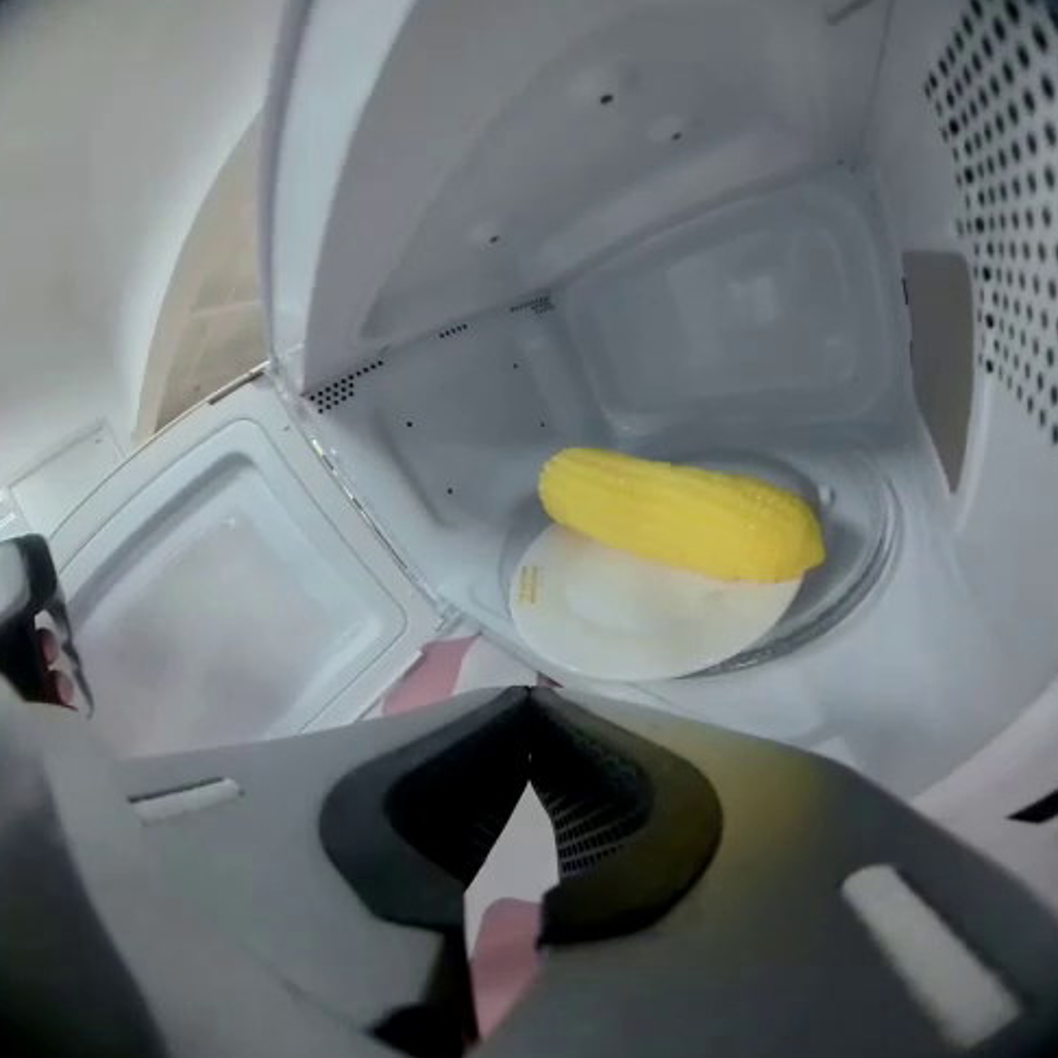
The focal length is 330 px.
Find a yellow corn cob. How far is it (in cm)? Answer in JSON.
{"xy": [712, 523], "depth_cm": 11.8}
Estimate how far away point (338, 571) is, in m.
0.219
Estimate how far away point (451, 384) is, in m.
0.251
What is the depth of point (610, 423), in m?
0.349
